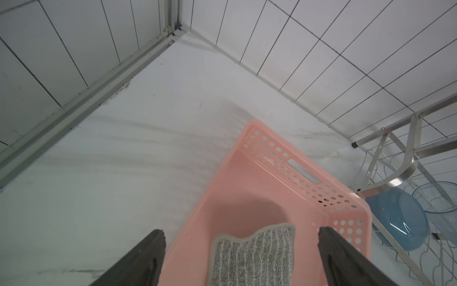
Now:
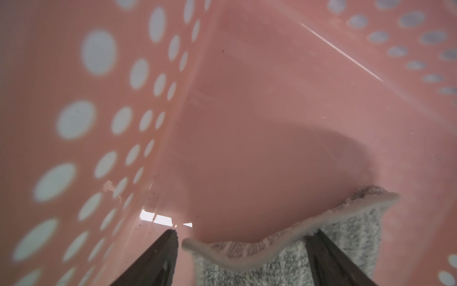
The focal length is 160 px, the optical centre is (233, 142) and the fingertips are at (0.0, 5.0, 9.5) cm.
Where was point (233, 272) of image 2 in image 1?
[233, 242]
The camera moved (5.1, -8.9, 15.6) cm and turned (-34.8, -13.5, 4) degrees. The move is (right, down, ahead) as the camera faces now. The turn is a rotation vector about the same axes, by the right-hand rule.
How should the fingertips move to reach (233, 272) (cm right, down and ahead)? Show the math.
Same point in image 1: (233, 242)
Lens distortion: small
With the camera's turn undone = (233, 242) rotated by (34.8, 13.5, -4) degrees = (273, 134)
Shift in y = 134 - 272 = -138 px
Pixels from centre = 134 - 142 = -8 px
Depth = (focal length · move down - pixels from centre · move ahead) / shift = (160 · (-8.9) - (-8) · 15.6) / (-138) = (-1424 - (-124.8)) / (-138) = -1299.2 / (-138) = 9.4 cm
Right of the camera ≈ 0.0 cm
Down from the camera ≈ 7.2 cm
From the fingertips = (right, down, depth) - fingertips = (0.0, 7.2, 9.4) - (0.0, 5.0, 9.5) = (0.0, 2.2, -0.1) cm
Between the fingers? no
